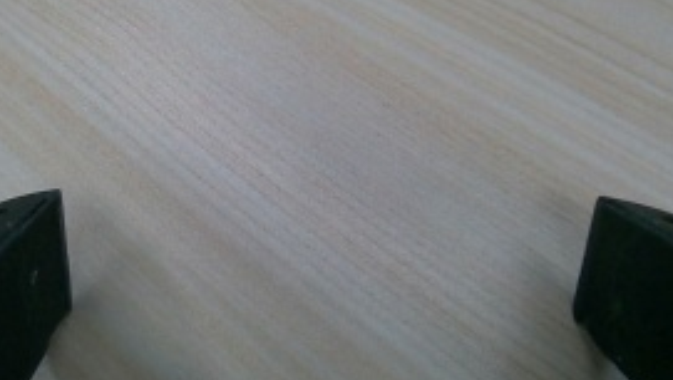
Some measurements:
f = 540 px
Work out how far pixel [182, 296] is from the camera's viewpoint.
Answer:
97 mm
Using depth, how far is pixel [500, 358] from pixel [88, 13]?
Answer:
116 mm
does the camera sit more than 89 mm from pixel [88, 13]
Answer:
yes
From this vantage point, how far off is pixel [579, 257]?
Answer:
110 mm
